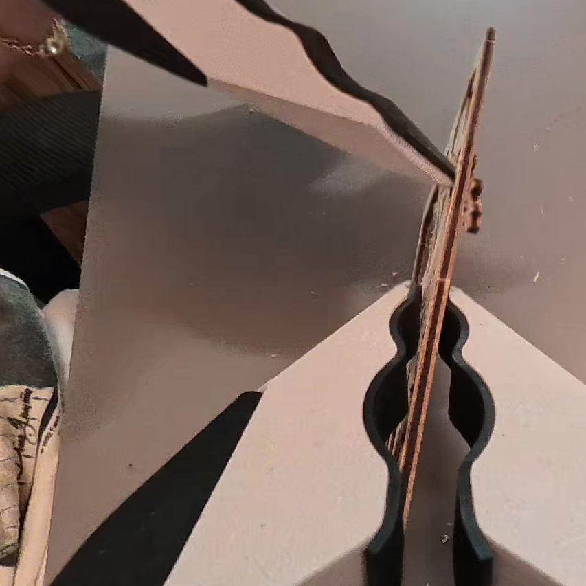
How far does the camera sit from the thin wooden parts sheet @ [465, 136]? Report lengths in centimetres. It's roughly 13.5 centimetres from the lens.
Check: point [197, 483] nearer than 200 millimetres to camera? yes
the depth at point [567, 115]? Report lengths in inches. It's 8.8 inches away.
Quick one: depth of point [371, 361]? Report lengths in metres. Roughly 0.101 metres from the viewpoint.
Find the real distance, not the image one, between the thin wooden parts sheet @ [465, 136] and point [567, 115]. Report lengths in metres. About 0.124 metres.
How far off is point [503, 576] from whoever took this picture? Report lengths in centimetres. Roughly 6.2 centimetres.
